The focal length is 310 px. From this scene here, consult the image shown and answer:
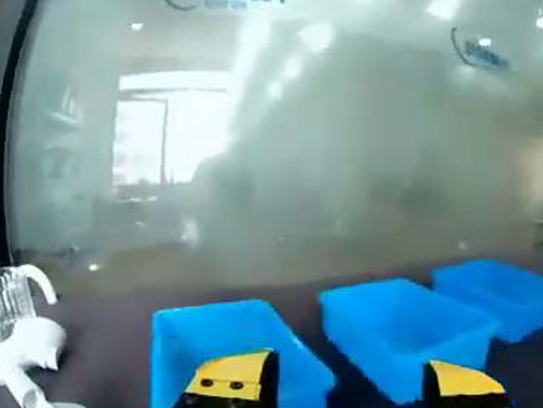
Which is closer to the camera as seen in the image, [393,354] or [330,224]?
[393,354]

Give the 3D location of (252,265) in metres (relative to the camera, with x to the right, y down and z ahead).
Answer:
(-0.036, 0.108, 0.548)

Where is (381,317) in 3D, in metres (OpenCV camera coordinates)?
(0.131, 0.140, 0.347)

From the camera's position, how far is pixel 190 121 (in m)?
0.509

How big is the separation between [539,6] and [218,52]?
3.629 ft

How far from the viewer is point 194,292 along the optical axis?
0.516 metres

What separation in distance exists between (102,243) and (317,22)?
0.555m

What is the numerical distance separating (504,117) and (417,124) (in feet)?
1.020

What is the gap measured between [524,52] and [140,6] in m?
1.016

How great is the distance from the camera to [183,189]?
0.517m

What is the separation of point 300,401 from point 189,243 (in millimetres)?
391

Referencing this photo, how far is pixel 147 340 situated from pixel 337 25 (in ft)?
1.986

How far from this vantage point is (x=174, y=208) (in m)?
0.517

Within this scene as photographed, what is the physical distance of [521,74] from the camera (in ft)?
2.076

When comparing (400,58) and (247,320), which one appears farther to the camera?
(400,58)

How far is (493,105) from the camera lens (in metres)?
0.619

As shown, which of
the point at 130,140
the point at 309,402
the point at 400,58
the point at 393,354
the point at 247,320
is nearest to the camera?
the point at 309,402

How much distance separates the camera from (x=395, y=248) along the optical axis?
0.597m

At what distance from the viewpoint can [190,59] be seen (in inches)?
19.59

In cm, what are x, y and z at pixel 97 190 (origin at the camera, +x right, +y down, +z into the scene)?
(-31.2, -2.7, 49.1)

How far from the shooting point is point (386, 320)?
13.65 inches

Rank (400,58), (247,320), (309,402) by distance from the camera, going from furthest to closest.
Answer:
(400,58) > (247,320) > (309,402)
